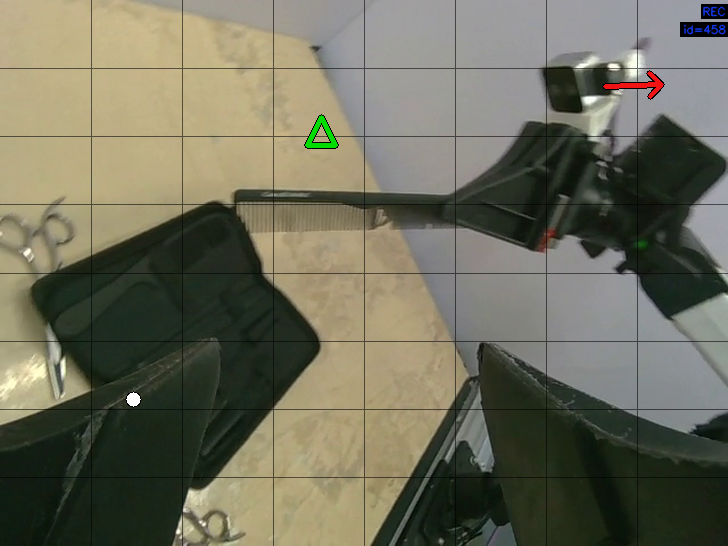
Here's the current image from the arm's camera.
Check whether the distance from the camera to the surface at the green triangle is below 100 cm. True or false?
True.
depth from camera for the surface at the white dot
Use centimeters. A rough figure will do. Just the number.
9
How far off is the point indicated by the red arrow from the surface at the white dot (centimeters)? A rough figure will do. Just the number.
78
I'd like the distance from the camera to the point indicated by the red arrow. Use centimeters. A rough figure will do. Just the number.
64
